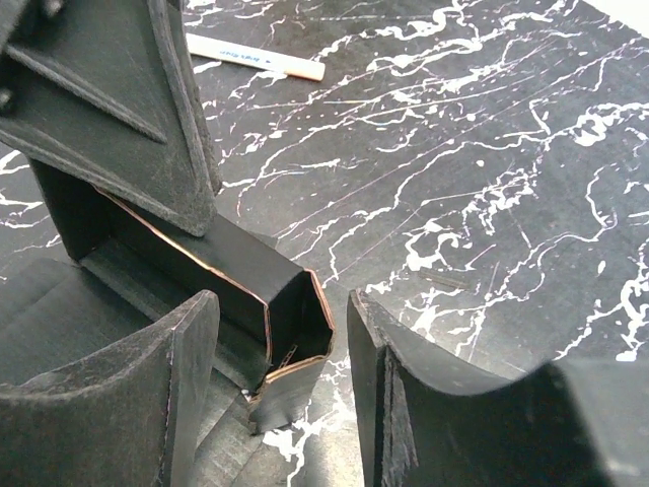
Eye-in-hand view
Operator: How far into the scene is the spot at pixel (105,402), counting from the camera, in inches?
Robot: 2.4 inches.
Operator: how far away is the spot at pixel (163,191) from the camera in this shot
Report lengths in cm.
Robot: 15.1 centimeters.
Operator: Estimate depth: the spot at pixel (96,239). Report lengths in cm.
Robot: 23.6 centimeters.
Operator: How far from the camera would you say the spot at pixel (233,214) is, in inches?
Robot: 10.5 inches.
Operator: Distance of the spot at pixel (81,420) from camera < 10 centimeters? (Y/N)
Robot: Y.
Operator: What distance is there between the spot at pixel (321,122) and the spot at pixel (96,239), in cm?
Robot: 17.4 centimeters.
